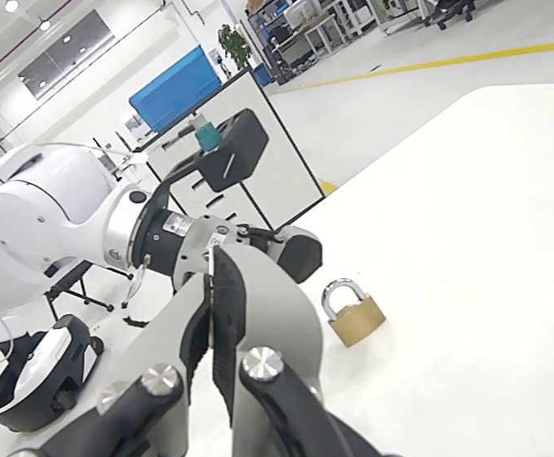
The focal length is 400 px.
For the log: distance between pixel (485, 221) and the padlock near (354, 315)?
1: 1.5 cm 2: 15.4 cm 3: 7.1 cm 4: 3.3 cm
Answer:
2
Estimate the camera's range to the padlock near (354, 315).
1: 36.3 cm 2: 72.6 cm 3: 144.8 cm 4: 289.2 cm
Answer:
1
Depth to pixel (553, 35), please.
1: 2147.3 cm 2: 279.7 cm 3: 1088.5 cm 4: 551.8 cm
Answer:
2
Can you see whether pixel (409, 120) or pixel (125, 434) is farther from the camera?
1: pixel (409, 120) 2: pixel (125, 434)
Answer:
1
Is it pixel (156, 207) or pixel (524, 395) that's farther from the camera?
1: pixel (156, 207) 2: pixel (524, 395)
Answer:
1
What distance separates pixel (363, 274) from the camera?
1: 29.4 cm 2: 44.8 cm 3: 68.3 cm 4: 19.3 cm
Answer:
2
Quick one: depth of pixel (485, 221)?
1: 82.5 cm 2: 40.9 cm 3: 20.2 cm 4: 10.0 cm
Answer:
2
